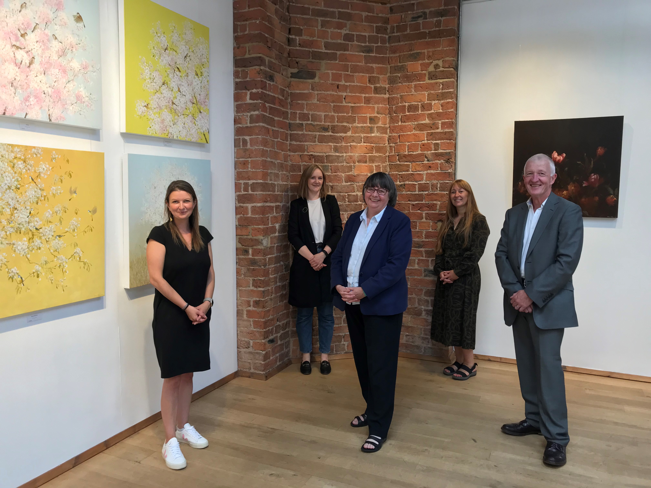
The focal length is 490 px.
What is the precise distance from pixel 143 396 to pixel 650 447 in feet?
10.9

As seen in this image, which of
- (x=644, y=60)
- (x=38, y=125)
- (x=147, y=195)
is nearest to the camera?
(x=38, y=125)

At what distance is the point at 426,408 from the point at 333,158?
2381mm

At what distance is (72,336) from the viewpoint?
9.21ft

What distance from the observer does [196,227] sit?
2982 millimetres

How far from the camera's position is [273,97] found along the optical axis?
4297mm

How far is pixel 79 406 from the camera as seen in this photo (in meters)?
2.86

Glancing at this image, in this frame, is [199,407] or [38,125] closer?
[38,125]

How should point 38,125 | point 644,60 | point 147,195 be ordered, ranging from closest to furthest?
point 38,125 → point 147,195 → point 644,60

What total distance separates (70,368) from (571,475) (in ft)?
9.60

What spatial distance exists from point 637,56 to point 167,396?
455cm

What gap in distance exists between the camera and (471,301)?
4211 mm

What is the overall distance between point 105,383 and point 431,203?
126 inches

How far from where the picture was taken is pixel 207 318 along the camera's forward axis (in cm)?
300

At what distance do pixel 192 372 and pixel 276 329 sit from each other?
143 cm

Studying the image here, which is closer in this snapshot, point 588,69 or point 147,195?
point 147,195

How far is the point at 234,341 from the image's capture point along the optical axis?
170 inches

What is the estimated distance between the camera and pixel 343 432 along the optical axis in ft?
10.9

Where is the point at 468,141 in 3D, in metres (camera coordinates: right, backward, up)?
(1.39, -4.74, 1.00)

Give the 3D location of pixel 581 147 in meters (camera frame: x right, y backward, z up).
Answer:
(2.26, -4.30, 0.85)

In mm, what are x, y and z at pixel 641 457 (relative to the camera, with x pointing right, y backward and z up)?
(1932, -2979, -1306)

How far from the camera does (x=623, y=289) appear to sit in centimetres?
430

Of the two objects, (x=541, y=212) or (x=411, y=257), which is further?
(x=411, y=257)
